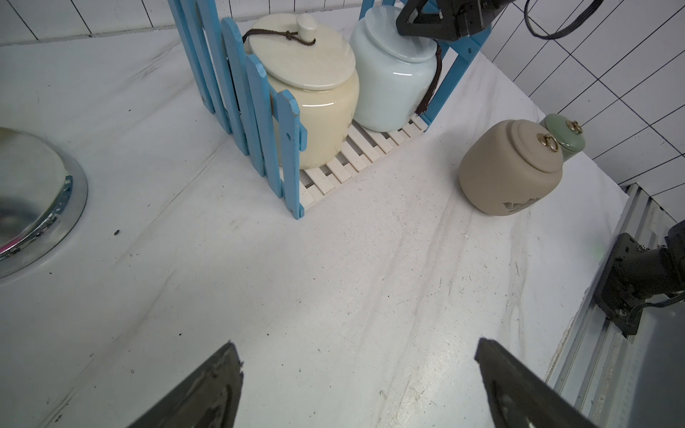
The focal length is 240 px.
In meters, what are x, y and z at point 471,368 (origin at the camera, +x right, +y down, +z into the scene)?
(0.137, 0.169, 0.282)

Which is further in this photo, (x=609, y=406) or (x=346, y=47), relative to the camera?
(x=609, y=406)

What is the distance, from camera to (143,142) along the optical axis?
282mm

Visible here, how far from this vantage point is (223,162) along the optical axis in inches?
11.83

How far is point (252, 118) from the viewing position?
0.747ft

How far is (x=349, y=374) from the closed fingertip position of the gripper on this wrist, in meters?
0.180

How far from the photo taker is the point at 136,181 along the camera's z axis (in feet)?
0.862

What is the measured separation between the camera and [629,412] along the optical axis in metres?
0.319

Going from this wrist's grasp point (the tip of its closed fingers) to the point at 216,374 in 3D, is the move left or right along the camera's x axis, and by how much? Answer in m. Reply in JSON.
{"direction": "left", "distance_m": 0.048}

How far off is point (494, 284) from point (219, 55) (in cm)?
40.7

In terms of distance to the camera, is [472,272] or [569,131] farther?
[569,131]

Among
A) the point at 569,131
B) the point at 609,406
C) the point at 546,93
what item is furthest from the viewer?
the point at 546,93

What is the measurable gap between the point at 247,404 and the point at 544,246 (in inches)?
18.38

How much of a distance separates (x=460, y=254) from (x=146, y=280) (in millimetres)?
372

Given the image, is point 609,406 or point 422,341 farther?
point 609,406

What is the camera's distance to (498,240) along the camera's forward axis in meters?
0.379

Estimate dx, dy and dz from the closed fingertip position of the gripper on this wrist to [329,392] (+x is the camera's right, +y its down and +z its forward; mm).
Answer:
(-25, 111, 137)

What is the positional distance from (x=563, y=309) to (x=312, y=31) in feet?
1.552

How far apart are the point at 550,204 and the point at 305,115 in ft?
1.569

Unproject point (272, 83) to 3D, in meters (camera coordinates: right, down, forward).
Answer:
(-0.071, -0.108, 0.210)

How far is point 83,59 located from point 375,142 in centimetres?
39.0

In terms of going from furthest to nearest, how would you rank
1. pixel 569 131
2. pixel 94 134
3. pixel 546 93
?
pixel 546 93, pixel 569 131, pixel 94 134

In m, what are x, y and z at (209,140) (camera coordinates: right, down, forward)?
(-0.185, -0.090, 0.307)

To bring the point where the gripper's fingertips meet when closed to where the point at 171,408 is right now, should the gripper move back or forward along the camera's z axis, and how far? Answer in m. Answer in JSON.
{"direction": "back", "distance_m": 0.029}

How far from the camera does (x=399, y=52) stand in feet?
0.901

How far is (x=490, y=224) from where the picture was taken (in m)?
0.388

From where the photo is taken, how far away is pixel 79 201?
0.762 ft
